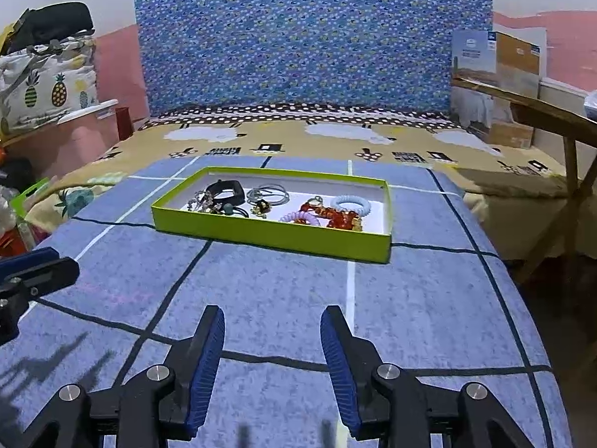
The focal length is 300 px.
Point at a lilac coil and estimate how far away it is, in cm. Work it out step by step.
Location: (306, 215)
Edges: (284, 215), (317, 219)
Size in the image = √((317 - 284)² + (219 - 215)²) = 33 px
Actual size ≈ 3.8 cm
Distance from the camera = focal length · actual size / size in the image = 300 · 3.8 / 33 = 34.5 cm
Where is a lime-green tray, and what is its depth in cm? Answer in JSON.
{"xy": [347, 244], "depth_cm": 29.2}
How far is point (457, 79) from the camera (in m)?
0.535
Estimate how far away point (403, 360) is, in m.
0.193
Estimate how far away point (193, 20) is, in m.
1.252
